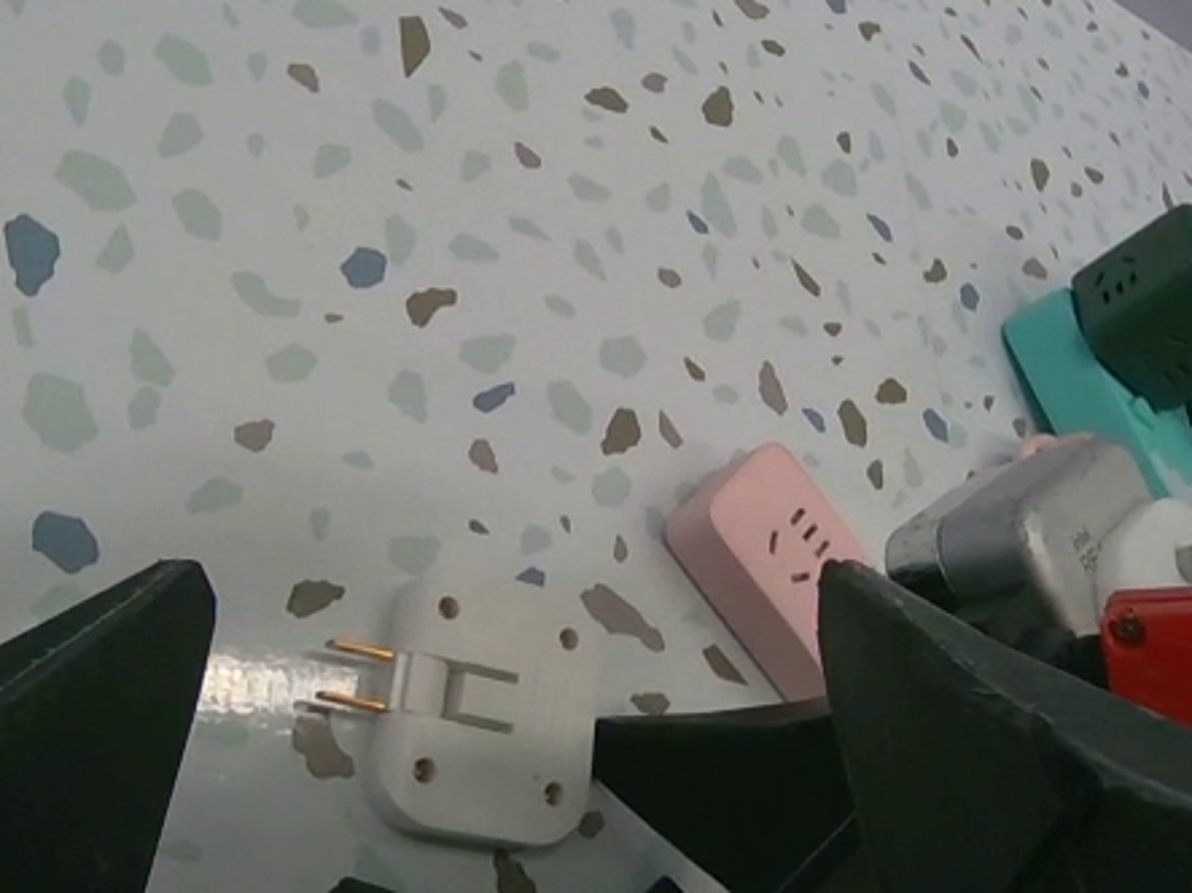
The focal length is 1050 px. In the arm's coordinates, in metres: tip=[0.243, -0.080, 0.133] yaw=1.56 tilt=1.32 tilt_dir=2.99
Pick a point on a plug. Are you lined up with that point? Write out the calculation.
Plug: at (757, 533)
Going straight down, the gripper lands at: (257, 710)
Error right in the picture ≈ 0.135 m
Error up in the picture ≈ 0.059 m
Picture right, in the arm's axes = (cos(yaw), sin(yaw)) = (cos(1.56), sin(1.56)) = (0.011, 1.000)
Picture up, in the arm's axes = (-sin(yaw), cos(yaw)) = (-1.000, 0.011)
Move = error right · picture right + error up · picture up = 0.135 · (0.011, 1.000) + 0.059 · (-1.000, 0.011) = (-0.058, 0.136) m
Goal = tip + move = (0.243, -0.080) + (-0.058, 0.136) = (0.185, 0.056) m
Length of the move = √((-0.058)² + 0.136²) = 0.148 m
Lined up (within 0.02 m)? 0.148 ≥ 0.02, so no
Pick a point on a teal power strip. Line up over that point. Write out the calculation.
Teal power strip: at (1080, 399)
Going straight down, the gripper lands at: (257, 710)
Error right in the picture ≈ 0.325 m
Error up in the picture ≈ 0.154 m
Picture right, in the arm's axes = (cos(yaw), sin(yaw)) = (cos(1.56), sin(1.56)) = (0.011, 1.000)
Picture up, in the arm's axes = (-sin(yaw), cos(yaw)) = (-1.000, 0.011)
Move = error right · picture right + error up · picture up = 0.325 · (0.011, 1.000) + 0.154 · (-1.000, 0.011) = (-0.150, 0.327) m
Goal = tip + move = (0.243, -0.080) + (-0.150, 0.327) = (0.093, 0.247) m
Length of the move = √((-0.150)² + 0.327²) = 0.360 m
Lined up to begin with (within 0.02 m)? 0.360 ≥ 0.02, so no
